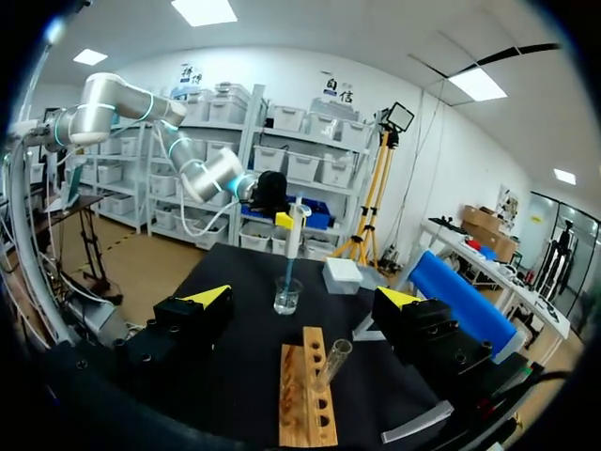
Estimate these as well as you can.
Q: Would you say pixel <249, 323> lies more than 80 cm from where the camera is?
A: no
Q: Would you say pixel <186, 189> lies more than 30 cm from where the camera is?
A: yes
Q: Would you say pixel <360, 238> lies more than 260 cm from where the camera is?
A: no
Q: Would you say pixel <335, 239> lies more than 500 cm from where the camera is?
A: no
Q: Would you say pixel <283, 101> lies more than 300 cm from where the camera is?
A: no
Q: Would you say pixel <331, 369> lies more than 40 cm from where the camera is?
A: no
